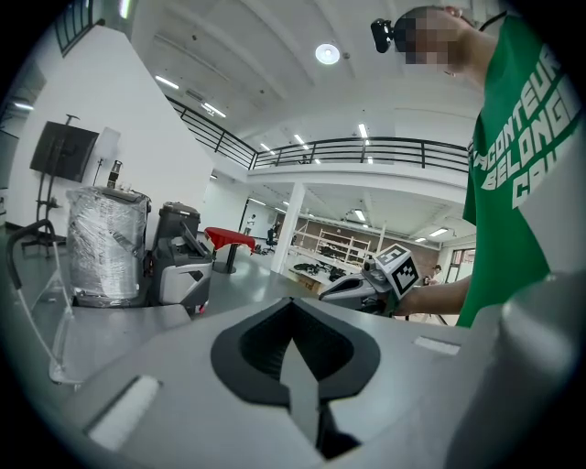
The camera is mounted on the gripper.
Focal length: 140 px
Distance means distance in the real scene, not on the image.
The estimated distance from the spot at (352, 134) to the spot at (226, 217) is 20.6 ft.
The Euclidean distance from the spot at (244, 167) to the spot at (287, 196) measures 7.4 ft.
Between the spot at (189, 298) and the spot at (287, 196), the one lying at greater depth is the spot at (287, 196).
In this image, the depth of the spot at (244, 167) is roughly 15.0 ft.
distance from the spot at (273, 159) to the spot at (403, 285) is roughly 17.6 ft
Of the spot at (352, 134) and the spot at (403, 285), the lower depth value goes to the spot at (403, 285).
